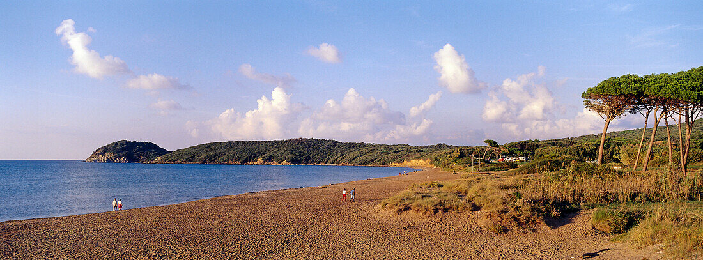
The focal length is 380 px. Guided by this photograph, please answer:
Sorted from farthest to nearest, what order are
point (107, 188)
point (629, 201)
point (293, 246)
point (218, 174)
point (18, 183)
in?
point (218, 174), point (18, 183), point (107, 188), point (629, 201), point (293, 246)

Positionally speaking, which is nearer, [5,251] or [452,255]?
[452,255]

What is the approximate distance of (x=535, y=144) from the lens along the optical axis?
77875mm

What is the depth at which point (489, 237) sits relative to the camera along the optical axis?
31.0 feet

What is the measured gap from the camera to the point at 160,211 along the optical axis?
1691 cm

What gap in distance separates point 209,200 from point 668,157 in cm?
2807

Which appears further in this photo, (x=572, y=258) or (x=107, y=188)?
(x=107, y=188)

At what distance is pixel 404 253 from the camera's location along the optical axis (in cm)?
848

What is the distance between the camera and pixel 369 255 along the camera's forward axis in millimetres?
8438

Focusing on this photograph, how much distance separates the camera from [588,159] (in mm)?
43281

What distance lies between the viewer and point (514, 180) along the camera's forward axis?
17391 mm

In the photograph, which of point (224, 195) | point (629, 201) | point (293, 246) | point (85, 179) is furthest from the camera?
point (85, 179)

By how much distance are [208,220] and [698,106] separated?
21.7 metres

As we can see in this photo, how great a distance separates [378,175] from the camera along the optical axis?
2608 inches

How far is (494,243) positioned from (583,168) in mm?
11064

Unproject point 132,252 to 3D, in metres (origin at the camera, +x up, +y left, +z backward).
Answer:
(-2.97, 5.30, -9.30)

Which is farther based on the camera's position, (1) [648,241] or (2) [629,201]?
(2) [629,201]

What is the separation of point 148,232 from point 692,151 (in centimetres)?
3186

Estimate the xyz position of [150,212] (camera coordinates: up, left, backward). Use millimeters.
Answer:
(-3555, 8668, -16562)

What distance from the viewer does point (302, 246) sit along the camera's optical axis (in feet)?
31.1

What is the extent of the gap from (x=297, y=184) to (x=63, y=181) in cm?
3146

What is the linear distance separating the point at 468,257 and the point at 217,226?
821 cm

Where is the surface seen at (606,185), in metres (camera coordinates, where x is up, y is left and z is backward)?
(-1.79, -8.23, -12.38)
